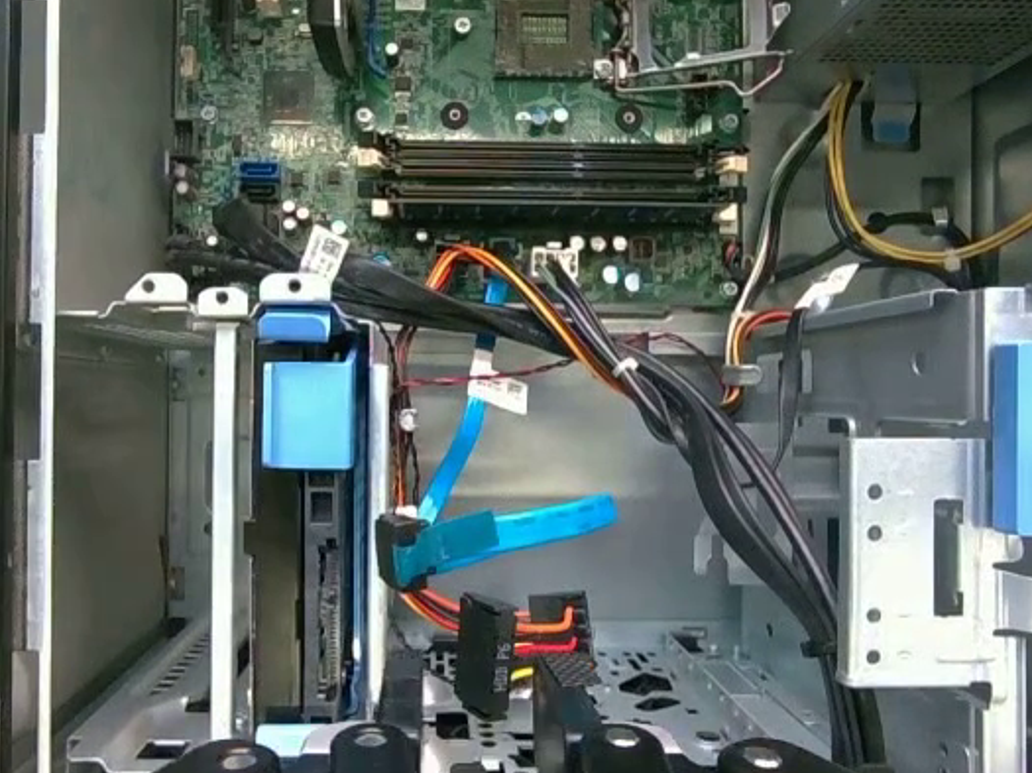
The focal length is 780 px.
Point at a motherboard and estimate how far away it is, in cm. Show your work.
Position in the image: (394, 81)
Edge pixels: (176, 105), (742, 109)
Span in pixels = √((742 − 176)² + (109 − 105)²) = 566 px
True span ≈ 24.2 cm
Depth = focal length × true span ÷ span in pixels = 780 × 24.2 ÷ 566 = 33.3 cm
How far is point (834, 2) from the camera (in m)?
0.276
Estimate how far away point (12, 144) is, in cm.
17.7
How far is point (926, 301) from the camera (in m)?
0.202
